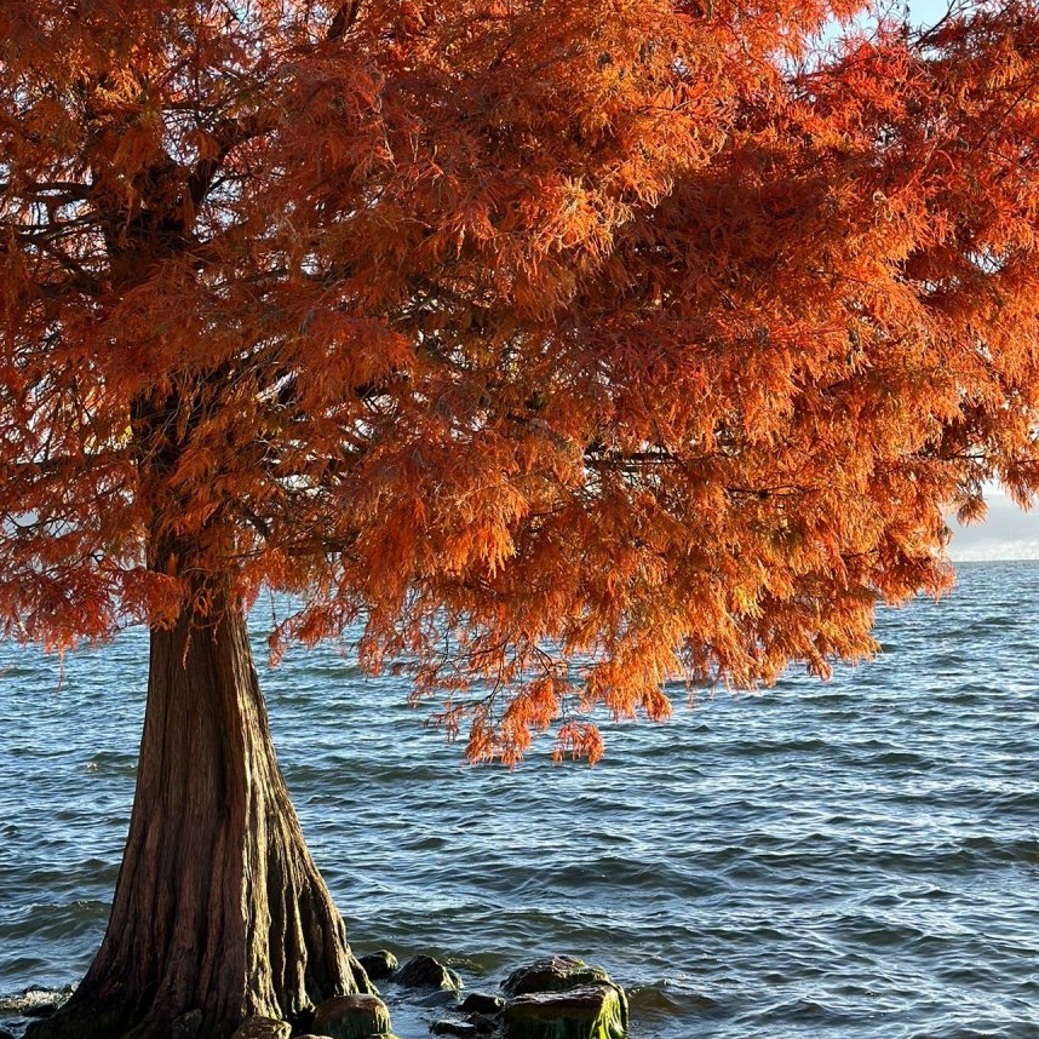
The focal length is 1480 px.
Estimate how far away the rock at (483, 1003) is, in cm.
1131.2
